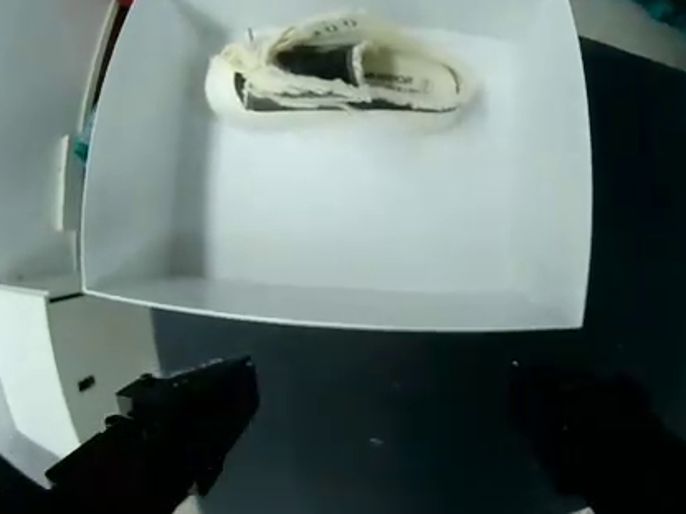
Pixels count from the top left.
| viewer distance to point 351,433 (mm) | 359 |
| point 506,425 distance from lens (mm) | 341 |
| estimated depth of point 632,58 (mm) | 295 |
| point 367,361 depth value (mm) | 352 |
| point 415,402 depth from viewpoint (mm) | 350 |
